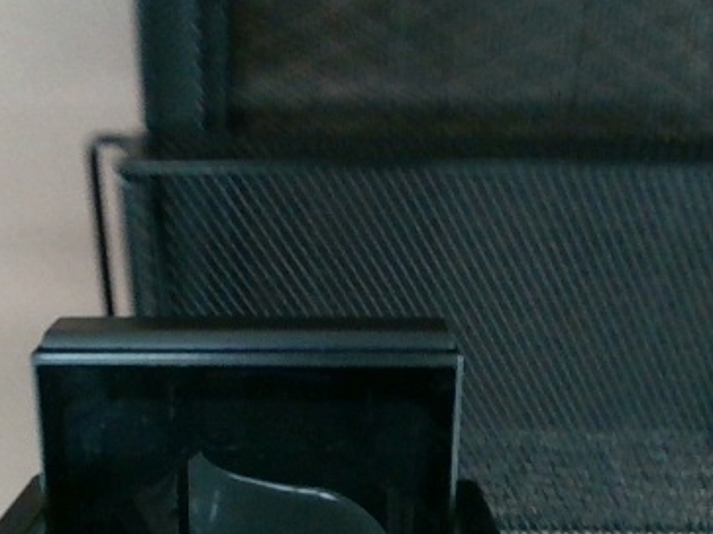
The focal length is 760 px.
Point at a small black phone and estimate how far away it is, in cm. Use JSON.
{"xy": [246, 501], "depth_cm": 13.9}
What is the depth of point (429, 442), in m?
0.136
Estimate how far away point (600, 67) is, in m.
0.306
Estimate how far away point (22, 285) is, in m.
0.347
